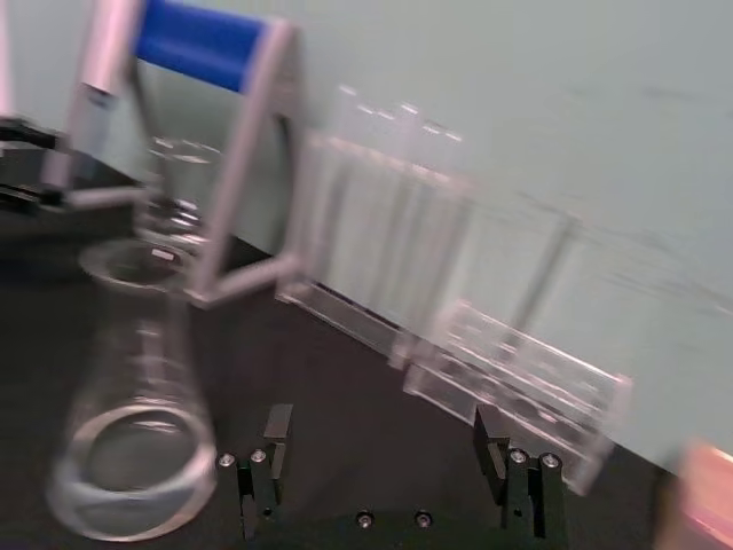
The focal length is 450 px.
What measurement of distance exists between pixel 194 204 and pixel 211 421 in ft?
0.97

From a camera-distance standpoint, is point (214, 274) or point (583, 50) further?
point (214, 274)

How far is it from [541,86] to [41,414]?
444 millimetres

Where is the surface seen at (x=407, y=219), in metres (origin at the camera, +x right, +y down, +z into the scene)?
(0.044, -0.057, 0.464)

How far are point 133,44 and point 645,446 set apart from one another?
0.64 meters

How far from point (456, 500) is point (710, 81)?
341mm

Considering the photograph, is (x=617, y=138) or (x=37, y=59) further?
(x=37, y=59)

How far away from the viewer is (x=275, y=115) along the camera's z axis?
42.9 centimetres

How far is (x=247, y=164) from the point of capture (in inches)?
16.57

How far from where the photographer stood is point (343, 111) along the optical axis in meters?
0.42

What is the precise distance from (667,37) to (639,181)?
10.1 cm

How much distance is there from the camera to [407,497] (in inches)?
11.92

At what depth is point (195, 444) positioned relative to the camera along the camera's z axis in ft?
0.94

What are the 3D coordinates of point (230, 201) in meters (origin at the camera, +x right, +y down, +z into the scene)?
(-0.125, -0.070, 0.423)

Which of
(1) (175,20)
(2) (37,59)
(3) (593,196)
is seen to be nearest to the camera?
(3) (593,196)

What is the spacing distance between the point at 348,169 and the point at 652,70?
275mm

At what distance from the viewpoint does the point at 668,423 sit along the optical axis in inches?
14.88

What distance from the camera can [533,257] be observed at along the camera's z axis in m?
0.41

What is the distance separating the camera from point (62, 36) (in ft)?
2.45

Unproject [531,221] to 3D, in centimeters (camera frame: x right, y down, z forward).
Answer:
(15.0, -4.8, 40.2)

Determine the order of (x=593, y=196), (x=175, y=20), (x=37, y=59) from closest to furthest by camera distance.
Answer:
(x=593, y=196) → (x=175, y=20) → (x=37, y=59)

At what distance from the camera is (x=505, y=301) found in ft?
1.42
